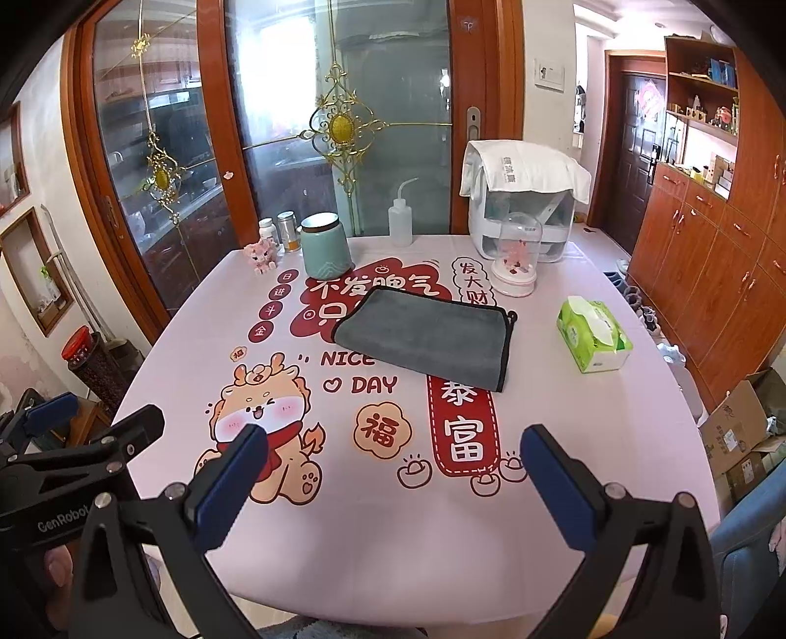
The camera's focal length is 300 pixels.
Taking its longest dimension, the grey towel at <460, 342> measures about 0.299m.
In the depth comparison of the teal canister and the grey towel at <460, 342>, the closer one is the grey towel.
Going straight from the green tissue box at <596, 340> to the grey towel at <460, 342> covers 0.242m.
